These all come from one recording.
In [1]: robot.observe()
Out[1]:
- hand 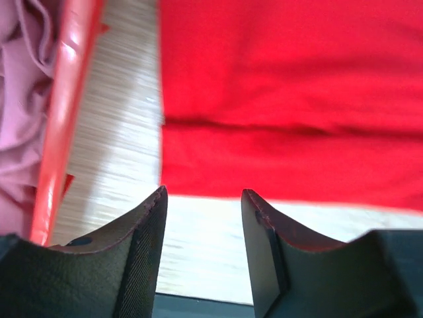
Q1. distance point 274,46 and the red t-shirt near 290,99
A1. Point 274,46 and the red t-shirt near 290,99 are 50 mm apart.

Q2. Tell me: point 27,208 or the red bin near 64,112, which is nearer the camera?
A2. Between point 27,208 and the red bin near 64,112, the lens is nearest to the red bin near 64,112.

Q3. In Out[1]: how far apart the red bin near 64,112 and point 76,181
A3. Between the red bin near 64,112 and point 76,181, the distance is 142 mm.

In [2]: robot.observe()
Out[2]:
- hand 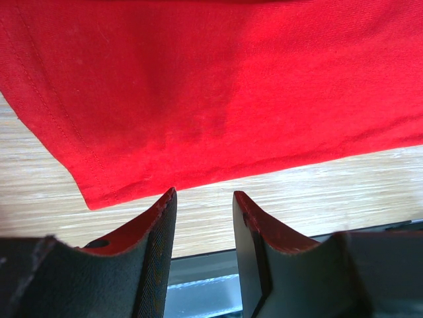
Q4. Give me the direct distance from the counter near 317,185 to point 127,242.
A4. Taking depth into account, the counter near 317,185 and point 127,242 are 230 mm apart.

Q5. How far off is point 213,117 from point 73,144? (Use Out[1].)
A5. As the crow flies, point 73,144 to point 213,117 is 135 mm.

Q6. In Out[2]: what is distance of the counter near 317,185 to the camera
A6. Relative to the camera, the counter near 317,185 sits at a depth of 262 mm.

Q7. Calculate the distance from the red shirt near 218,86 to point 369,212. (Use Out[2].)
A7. The segment joining the red shirt near 218,86 and point 369,212 has a length of 334 mm.

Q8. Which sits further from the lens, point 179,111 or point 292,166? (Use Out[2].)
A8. Between point 292,166 and point 179,111, the more distant from the lens is point 292,166.

